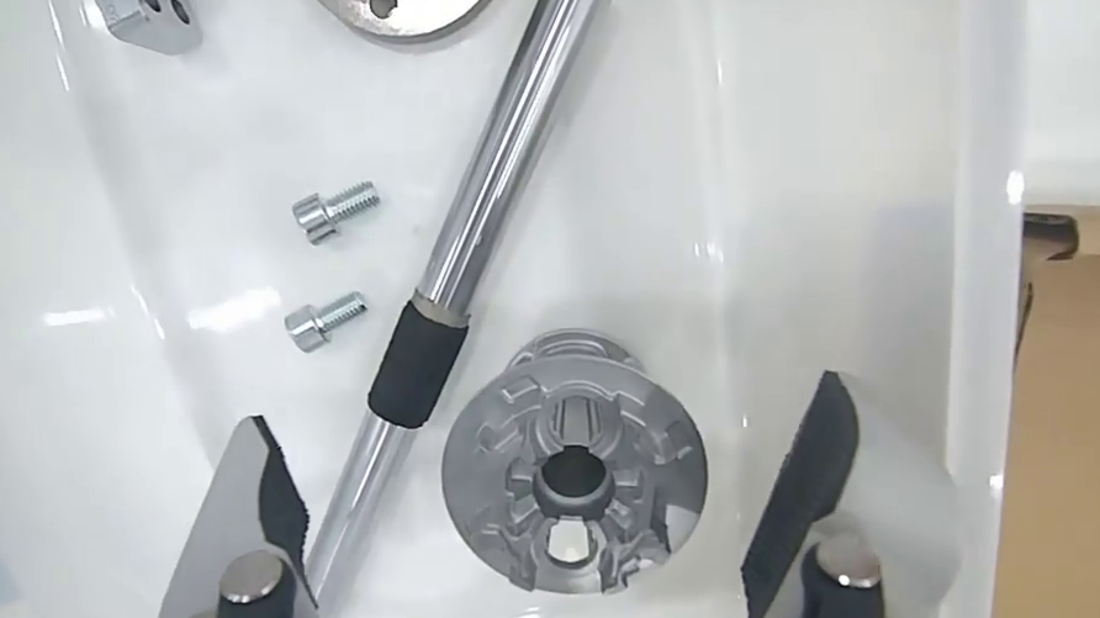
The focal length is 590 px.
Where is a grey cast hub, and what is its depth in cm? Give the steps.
Position in the image: (574, 474)
Opposite edges: (485, 387), (662, 561)
Span in the image = √((662 - 485)² + (561 - 387)²) = 248 px
Physical span ≈ 4.9 cm
Depth = focal length · physical span / span in the image = 590 · 4.9 / 248 = 11.7 cm
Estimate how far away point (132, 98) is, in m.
0.16
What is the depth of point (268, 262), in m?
0.17
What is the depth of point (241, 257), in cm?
17.2
